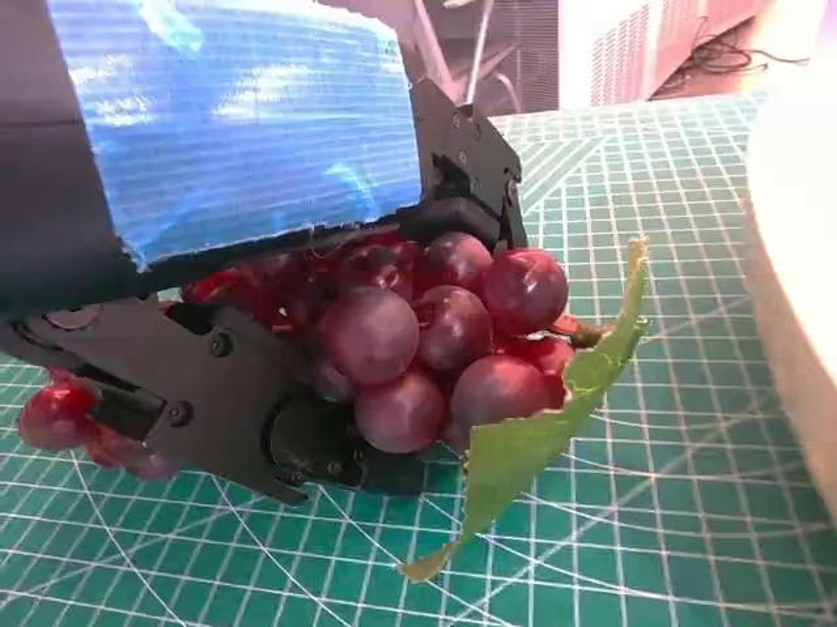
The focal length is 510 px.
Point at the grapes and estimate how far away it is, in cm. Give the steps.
Position in the image: (432, 333)
Edge pixels: (454, 286), (454, 374)
Span in pixels = 374 − 286 = 88 px
True span ≈ 1.8 cm
Depth = focal length × true span ÷ span in pixels = 510 × 1.8 ÷ 88 = 10.4 cm
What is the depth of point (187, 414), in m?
0.080
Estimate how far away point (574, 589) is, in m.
0.111
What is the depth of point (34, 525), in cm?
14.9
